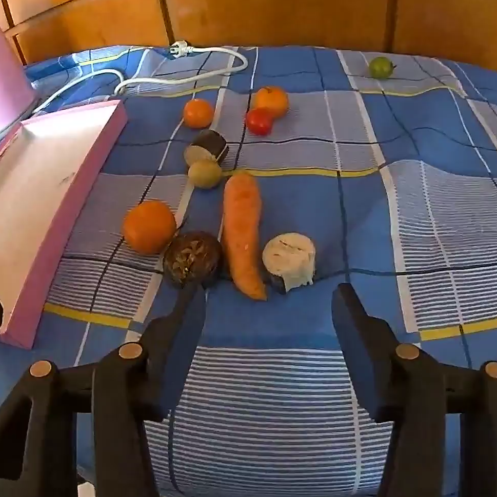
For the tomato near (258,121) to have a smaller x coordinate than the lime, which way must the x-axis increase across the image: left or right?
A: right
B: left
A
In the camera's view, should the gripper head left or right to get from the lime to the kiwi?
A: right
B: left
B
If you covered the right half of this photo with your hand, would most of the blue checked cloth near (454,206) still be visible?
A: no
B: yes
A
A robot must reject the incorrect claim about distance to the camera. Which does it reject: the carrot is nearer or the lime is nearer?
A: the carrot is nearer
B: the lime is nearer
B
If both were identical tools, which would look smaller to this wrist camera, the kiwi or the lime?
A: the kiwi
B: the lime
B
